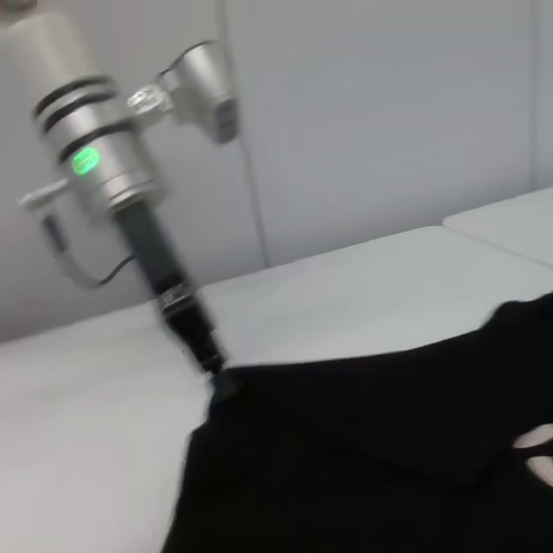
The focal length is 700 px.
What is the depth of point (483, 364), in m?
0.508
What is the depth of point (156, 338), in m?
0.660
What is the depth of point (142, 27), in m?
0.731
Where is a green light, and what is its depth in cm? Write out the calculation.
Position in the image: (85, 160)
Endpoints: (74, 170), (97, 151)
Span in the image = √((97 − 74)² + (170 − 151)²) = 30 px
True span ≈ 2.0 cm
Distance from the camera = focal length × true span ÷ span in the image = 700 × 2.0 ÷ 30 = 46.7 cm
